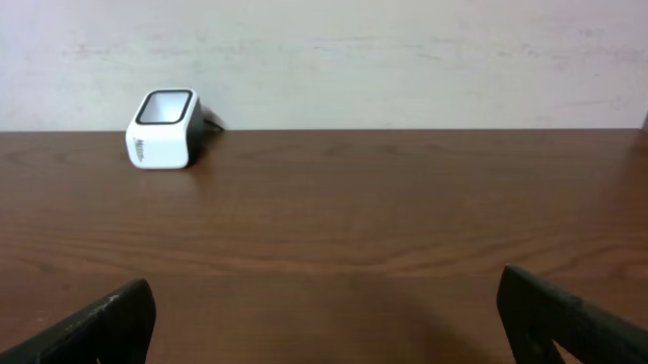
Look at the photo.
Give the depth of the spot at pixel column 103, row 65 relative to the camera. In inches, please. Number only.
22
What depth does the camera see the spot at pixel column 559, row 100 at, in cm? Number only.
59
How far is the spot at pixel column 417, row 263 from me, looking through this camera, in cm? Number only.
33
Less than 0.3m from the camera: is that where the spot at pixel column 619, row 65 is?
No.
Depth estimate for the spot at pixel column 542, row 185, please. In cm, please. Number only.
45
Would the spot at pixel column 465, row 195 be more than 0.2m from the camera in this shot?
Yes.
